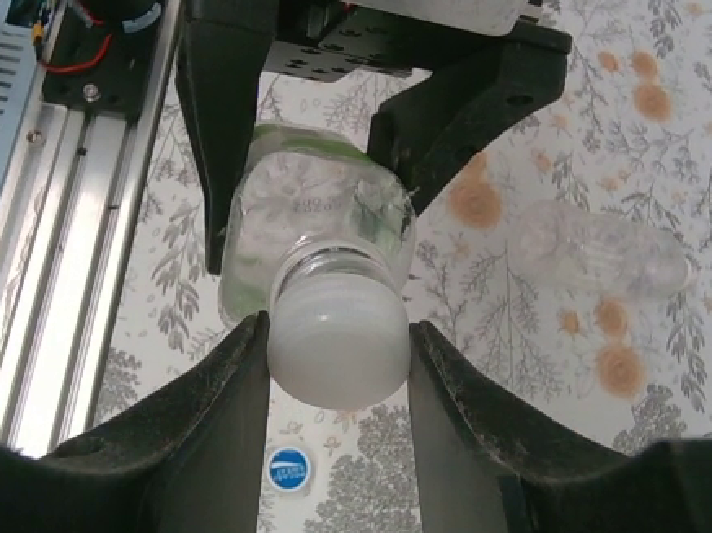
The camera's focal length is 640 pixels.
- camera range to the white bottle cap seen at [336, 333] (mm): 139
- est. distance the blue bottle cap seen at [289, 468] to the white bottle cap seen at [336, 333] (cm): 29.9
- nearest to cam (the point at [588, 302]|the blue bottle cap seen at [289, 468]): blue bottle cap seen at [289, 468]
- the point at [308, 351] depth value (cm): 14.1
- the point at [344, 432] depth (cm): 44.1
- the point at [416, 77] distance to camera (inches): 21.0
